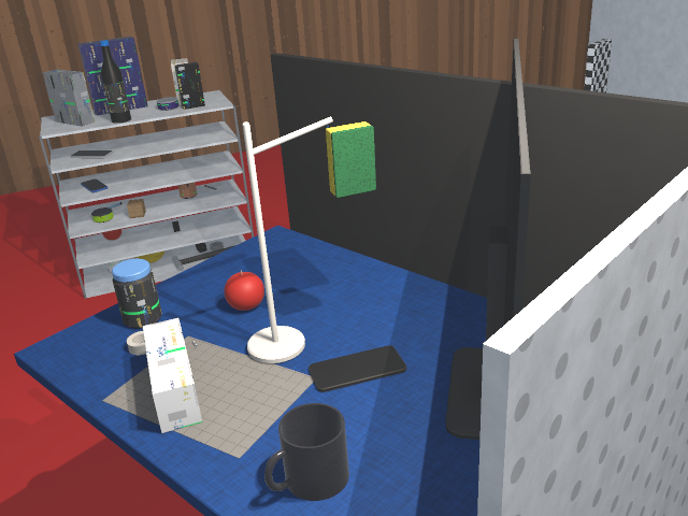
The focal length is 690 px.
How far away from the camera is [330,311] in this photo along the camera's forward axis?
1340 millimetres

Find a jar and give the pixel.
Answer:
(137, 292)

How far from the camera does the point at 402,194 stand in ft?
4.781

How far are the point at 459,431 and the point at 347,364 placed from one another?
9.53 inches

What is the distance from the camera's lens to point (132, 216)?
2860 mm

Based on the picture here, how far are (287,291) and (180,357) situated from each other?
361mm

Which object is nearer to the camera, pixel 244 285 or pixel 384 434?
pixel 384 434

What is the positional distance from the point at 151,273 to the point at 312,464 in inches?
23.08

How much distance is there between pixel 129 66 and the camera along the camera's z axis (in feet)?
8.987

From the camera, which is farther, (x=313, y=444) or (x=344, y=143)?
(x=344, y=143)

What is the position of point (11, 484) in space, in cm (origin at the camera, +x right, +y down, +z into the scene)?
(-94.5, 64.2, 195.0)

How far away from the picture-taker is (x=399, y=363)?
1161mm

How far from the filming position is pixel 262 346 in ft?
4.009

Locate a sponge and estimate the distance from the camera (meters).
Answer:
[350, 159], 1.108 meters

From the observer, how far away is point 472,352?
1.174 metres

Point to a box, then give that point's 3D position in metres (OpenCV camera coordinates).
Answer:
(171, 375), at (-0.266, 0.181, 1.058)

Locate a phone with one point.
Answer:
(356,368)

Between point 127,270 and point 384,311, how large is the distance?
49.3 cm

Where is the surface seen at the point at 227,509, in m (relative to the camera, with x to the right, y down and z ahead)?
(-0.156, 0.335, 0.917)

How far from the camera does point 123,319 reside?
1.332 meters

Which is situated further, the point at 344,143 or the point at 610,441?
the point at 344,143
